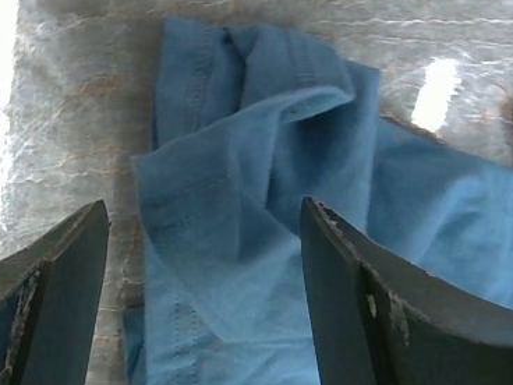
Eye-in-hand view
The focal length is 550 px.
Straight-line range from the fingertips to the blue cloth at pixel [266, 123]: 46 millimeters.
